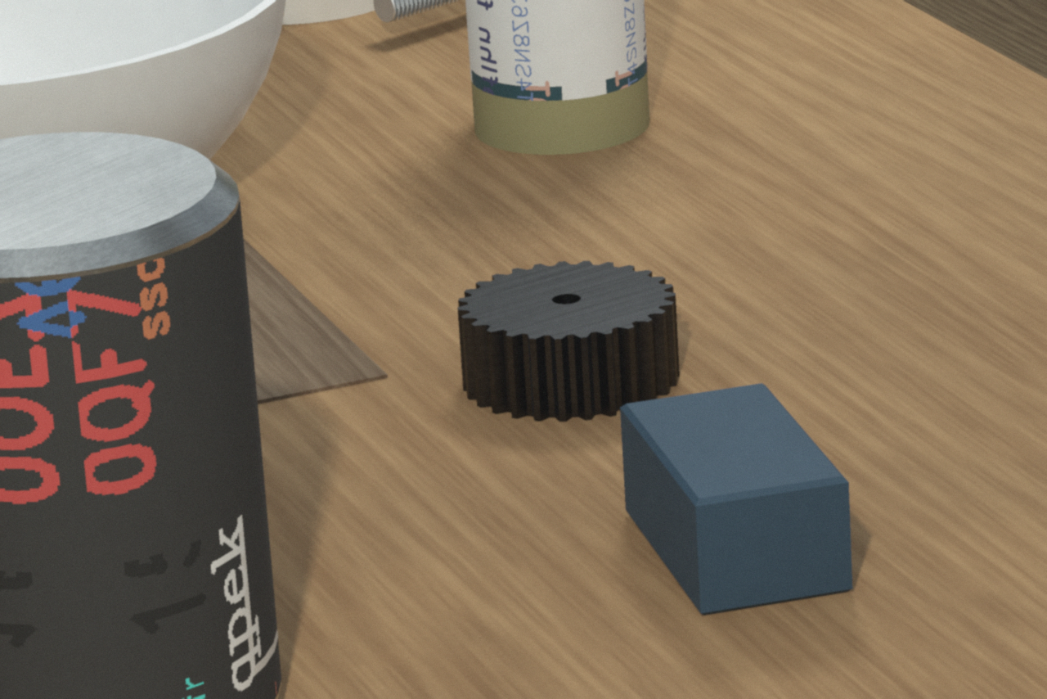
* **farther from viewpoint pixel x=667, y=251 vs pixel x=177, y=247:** pixel x=667, y=251
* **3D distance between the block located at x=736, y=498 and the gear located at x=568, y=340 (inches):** 4.5
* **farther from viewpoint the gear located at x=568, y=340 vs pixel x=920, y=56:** pixel x=920, y=56
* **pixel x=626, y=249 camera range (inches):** 43.9
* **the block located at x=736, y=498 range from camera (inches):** 35.6
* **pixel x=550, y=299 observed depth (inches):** 40.5
